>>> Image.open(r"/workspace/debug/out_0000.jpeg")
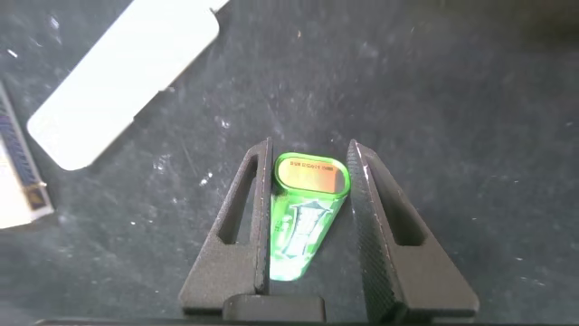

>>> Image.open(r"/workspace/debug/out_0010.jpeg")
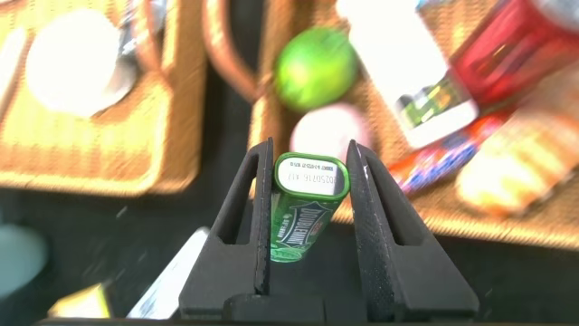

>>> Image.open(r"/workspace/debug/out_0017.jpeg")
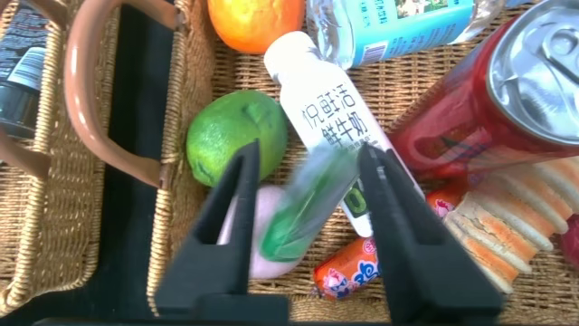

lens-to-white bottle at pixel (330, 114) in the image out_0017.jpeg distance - 19.1 cm
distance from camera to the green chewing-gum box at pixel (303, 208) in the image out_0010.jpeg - 11.5 cm
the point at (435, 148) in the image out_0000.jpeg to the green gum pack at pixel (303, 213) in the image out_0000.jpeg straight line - 8.8 cm
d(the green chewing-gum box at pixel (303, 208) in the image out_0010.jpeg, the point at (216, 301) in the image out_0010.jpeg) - 5.7 cm
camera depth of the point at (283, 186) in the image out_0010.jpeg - 10.8 cm
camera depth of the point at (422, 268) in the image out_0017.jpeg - 6.8 cm
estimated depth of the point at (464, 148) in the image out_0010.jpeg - 23.8 cm
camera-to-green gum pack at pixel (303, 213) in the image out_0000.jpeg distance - 11.6 cm
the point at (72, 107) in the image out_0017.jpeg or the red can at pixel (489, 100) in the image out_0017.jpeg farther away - the point at (72, 107) in the image out_0017.jpeg
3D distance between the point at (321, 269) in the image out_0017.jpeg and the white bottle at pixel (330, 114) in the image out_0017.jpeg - 10.9 cm
